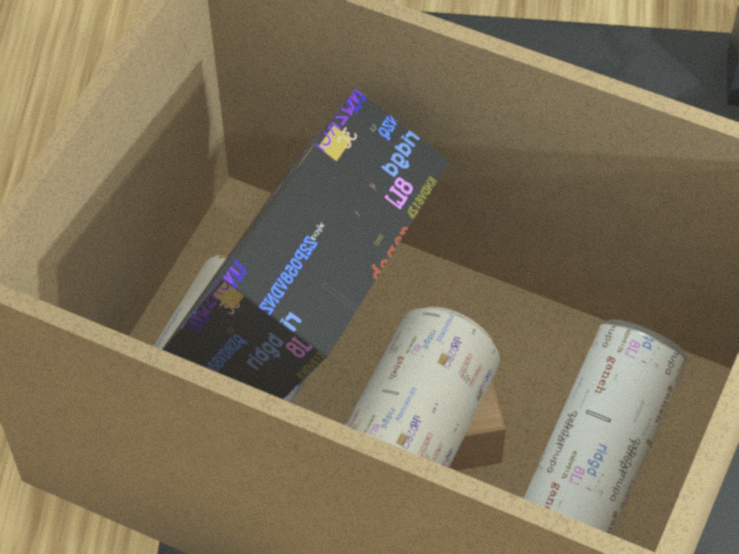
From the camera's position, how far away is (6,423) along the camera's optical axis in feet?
3.42

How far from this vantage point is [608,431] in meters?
1.01

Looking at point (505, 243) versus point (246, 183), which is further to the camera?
point (246, 183)

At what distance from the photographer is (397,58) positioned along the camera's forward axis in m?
1.04

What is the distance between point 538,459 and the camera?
1109 mm

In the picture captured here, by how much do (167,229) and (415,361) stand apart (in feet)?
0.70

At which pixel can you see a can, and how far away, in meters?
(608,425), 1.011 meters

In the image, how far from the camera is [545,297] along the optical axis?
1172 mm

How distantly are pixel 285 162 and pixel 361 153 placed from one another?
0.552 ft

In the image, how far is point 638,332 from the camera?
1.02 meters

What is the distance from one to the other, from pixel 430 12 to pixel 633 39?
0.14m

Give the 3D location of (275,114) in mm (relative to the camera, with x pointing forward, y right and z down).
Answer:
(1141, -58, -101)

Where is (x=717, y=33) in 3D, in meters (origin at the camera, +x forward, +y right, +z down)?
(1.293, 0.243, -0.170)

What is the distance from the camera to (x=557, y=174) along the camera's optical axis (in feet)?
3.49

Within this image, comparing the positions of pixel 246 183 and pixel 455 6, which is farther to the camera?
pixel 455 6

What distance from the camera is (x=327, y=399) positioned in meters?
1.13

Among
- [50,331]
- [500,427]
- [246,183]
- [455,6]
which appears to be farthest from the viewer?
[455,6]

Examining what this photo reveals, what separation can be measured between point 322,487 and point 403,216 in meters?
0.17
